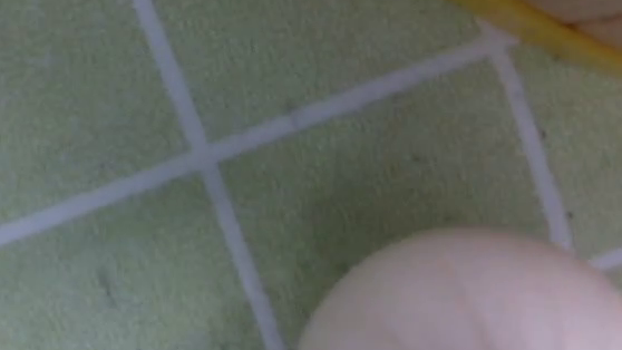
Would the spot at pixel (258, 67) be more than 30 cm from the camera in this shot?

No.

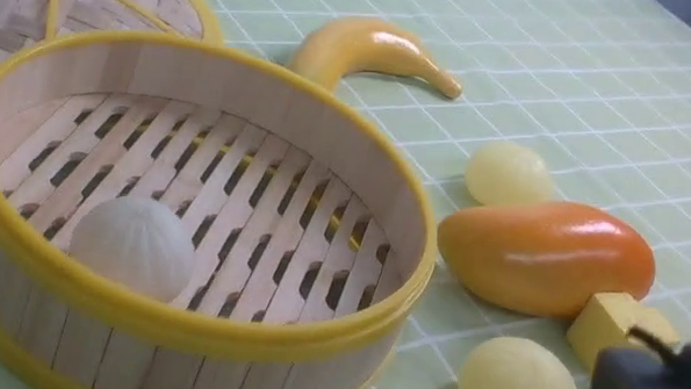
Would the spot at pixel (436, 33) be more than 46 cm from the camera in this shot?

Yes.

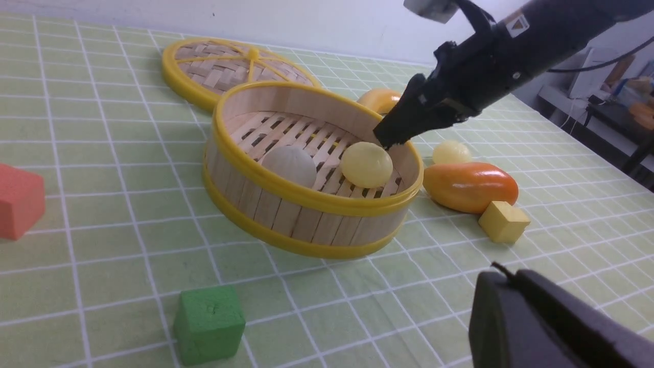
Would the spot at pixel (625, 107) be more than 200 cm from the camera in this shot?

No.

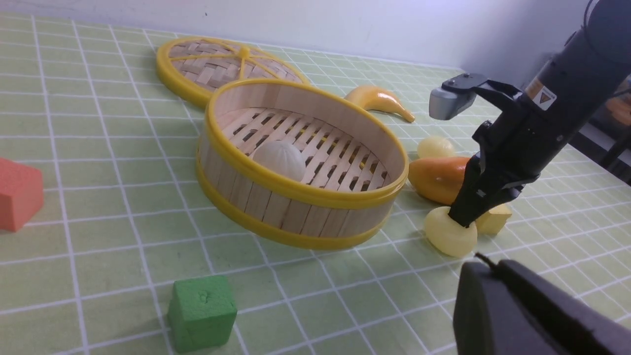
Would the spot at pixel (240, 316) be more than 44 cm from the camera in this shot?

No.

